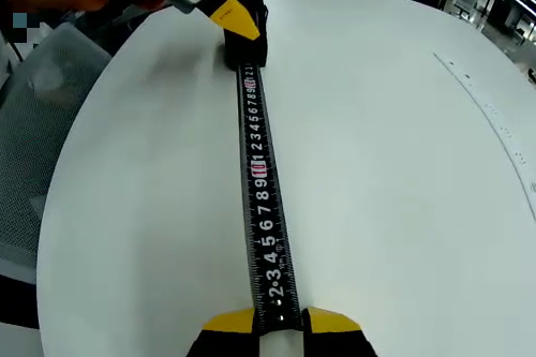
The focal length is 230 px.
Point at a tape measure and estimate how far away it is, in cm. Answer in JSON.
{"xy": [272, 278], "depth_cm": 11.8}
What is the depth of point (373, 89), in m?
0.204
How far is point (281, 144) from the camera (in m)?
0.173
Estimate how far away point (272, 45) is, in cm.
23.8
